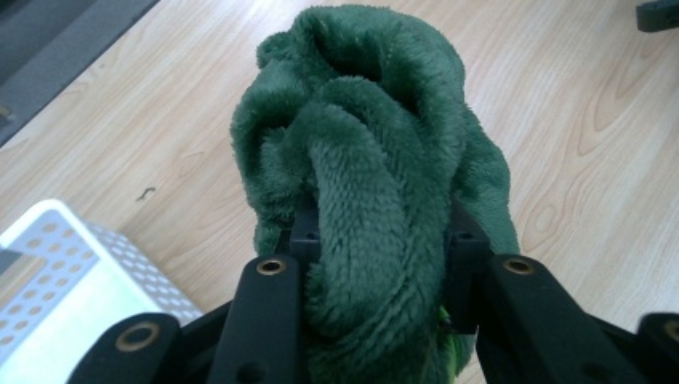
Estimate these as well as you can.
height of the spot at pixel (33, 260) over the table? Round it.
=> About 2 inches
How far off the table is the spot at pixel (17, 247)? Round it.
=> About 3 inches
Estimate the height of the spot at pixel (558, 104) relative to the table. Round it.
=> About 0 inches
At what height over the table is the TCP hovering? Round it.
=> About 7 inches
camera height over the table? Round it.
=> About 11 inches
